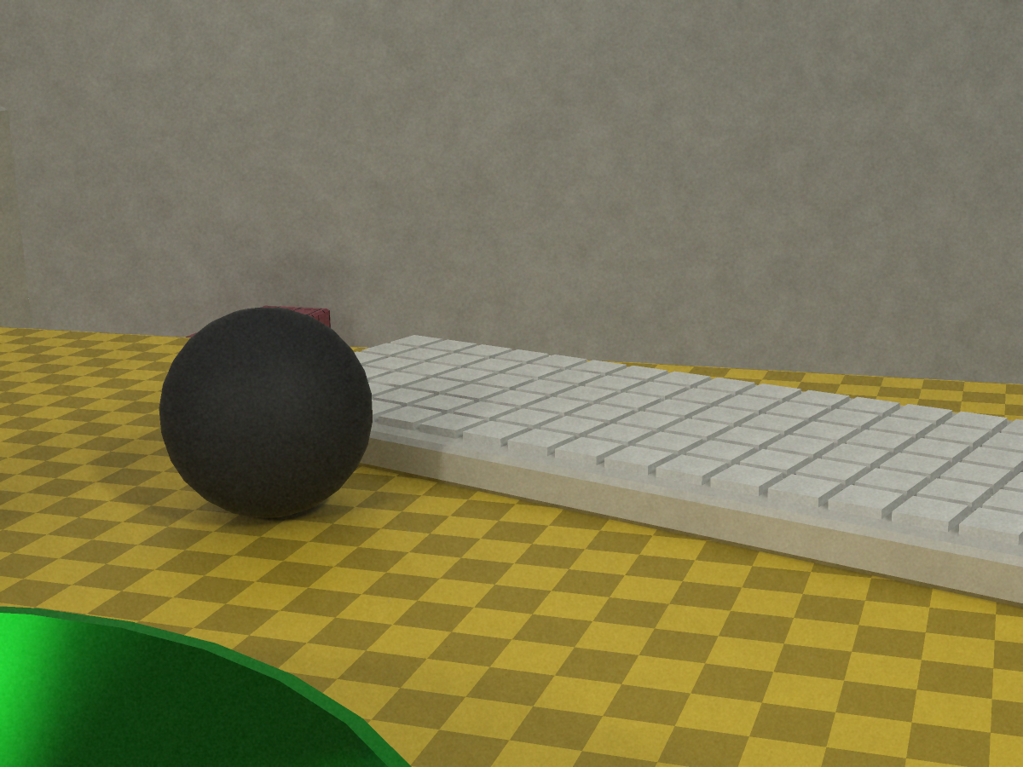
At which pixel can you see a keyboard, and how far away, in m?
(713, 458), 0.452 m

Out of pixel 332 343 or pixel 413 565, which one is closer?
pixel 413 565

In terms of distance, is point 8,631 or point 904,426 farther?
point 904,426

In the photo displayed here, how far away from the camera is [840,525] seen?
15.74 inches

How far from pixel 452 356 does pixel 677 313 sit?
202.6 cm

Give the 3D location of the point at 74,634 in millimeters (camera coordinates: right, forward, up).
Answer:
(-82, 267, -47)

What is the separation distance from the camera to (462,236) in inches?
100.15

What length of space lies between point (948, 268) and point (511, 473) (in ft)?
7.477

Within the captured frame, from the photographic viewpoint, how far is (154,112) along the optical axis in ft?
8.111

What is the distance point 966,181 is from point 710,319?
1.688 ft

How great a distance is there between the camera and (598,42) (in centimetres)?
246.9

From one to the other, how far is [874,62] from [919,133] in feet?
0.495

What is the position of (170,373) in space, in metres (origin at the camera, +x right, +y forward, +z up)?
(-0.105, 0.439, 0.003)

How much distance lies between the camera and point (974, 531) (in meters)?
0.386

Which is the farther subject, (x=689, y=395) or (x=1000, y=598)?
(x=689, y=395)

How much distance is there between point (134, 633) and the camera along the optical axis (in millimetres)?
263

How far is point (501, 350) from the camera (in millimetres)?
604

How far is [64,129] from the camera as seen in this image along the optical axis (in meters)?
2.474
